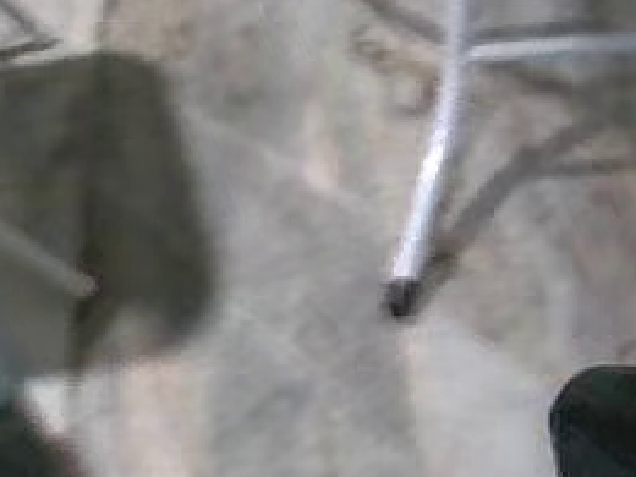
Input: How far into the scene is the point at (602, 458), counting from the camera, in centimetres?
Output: 9.3 cm.
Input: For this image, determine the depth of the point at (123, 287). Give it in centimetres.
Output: 100.1 cm.
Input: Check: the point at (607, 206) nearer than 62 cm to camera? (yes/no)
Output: No.
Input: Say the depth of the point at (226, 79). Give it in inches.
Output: 47.7 in.
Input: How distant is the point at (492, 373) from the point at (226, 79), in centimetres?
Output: 49.7 cm.
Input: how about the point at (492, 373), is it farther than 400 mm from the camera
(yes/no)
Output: Yes.
